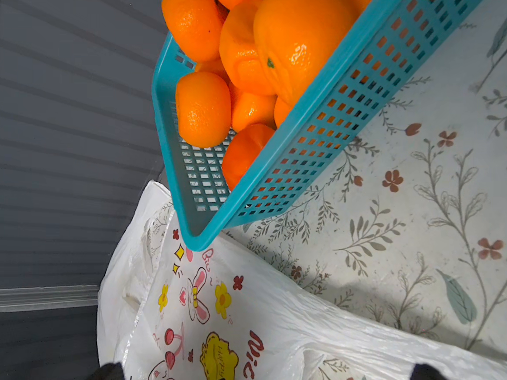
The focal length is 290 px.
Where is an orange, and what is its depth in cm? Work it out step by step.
Location: (193, 15)
Edges: (171, 32), (217, 4)
Size in the image = sqrt((217 - 171)^2 + (32 - 4)^2) = 54 px
Actual size: about 5.2 cm
Distance = focal length * actual size / size in the image = 290 * 5.2 / 54 = 27.9 cm
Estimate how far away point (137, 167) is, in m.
0.621
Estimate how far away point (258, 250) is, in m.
0.351
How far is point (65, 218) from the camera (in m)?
0.678
